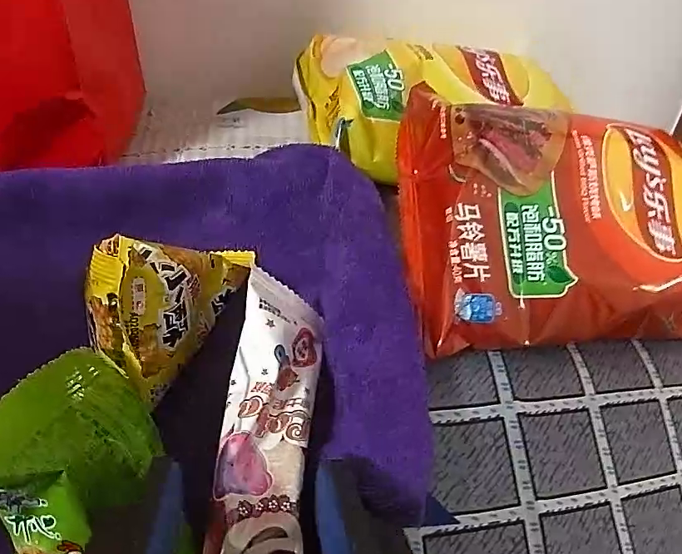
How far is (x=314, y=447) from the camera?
139 millimetres

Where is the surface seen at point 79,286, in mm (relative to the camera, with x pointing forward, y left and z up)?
(197, 110, -2)

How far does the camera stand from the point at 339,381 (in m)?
0.15

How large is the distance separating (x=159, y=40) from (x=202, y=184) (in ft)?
0.52

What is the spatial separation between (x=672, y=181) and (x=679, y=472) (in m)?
0.13

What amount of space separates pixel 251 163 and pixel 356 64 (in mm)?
84

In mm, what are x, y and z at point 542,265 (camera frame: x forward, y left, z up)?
(186, -78, 6)

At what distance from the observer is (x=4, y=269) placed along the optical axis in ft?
0.66

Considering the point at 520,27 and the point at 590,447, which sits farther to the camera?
the point at 520,27

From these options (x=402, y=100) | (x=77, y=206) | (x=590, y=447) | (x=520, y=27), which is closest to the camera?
(x=590, y=447)

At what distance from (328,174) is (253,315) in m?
0.08

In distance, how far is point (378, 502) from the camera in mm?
121

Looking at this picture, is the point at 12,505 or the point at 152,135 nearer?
the point at 12,505

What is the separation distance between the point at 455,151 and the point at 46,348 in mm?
178

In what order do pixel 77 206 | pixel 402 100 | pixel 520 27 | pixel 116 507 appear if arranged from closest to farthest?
pixel 116 507 → pixel 77 206 → pixel 402 100 → pixel 520 27

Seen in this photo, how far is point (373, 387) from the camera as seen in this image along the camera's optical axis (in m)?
0.14

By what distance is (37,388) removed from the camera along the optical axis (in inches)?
3.97

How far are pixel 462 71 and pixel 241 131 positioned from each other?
13.4cm

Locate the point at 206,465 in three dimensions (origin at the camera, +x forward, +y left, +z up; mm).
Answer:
(154, 43, -61)

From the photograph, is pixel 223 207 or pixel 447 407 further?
pixel 223 207

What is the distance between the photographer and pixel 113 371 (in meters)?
0.12

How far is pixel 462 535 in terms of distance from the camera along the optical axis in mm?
149

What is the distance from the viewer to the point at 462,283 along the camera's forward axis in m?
0.18
